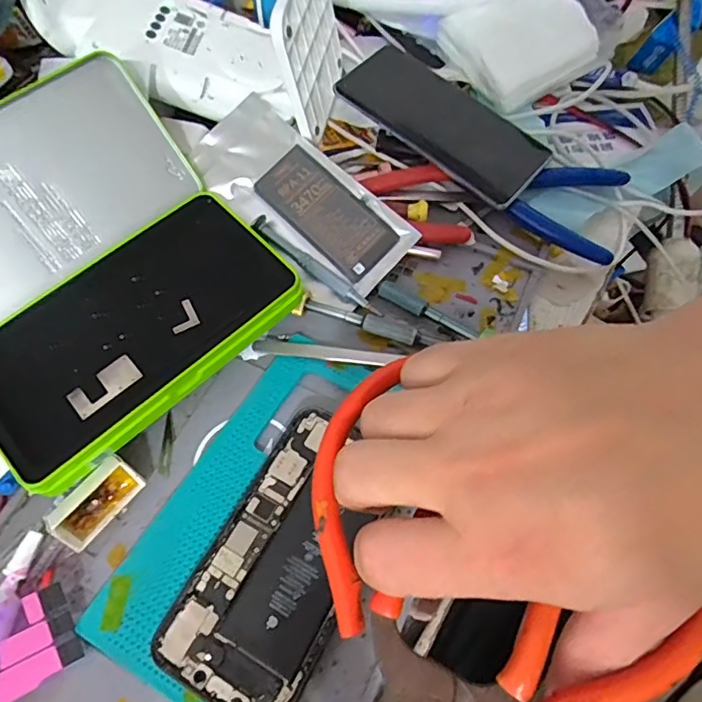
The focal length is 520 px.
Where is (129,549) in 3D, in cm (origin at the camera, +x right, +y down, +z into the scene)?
(-12.0, 10.7, 28.4)

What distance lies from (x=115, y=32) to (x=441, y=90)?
9.31 inches

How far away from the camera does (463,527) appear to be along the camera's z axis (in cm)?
15.3

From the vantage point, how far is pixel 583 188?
397 millimetres

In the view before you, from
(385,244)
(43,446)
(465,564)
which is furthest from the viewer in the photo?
(385,244)

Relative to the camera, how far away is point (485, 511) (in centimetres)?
15.1

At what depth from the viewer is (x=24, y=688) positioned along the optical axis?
248 millimetres

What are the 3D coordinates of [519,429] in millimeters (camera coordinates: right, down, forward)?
(49, 23, 153)

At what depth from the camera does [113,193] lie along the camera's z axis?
340mm

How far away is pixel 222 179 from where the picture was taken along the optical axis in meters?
0.370

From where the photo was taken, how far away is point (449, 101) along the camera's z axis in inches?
15.93

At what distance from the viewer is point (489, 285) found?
361mm

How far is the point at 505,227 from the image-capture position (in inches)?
14.87

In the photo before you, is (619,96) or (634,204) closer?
(634,204)

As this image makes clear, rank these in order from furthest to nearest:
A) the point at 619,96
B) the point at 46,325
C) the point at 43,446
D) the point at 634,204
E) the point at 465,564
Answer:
1. the point at 619,96
2. the point at 634,204
3. the point at 46,325
4. the point at 43,446
5. the point at 465,564

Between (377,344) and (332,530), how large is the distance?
0.169 metres

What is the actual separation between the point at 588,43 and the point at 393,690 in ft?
1.492

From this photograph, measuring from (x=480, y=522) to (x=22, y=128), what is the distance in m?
0.334

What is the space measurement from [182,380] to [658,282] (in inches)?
14.17

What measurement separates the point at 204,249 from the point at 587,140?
315 millimetres

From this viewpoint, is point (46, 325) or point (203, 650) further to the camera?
point (46, 325)

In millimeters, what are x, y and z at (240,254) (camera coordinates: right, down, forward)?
(-70, -61, 330)

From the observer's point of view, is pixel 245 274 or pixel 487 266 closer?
pixel 245 274
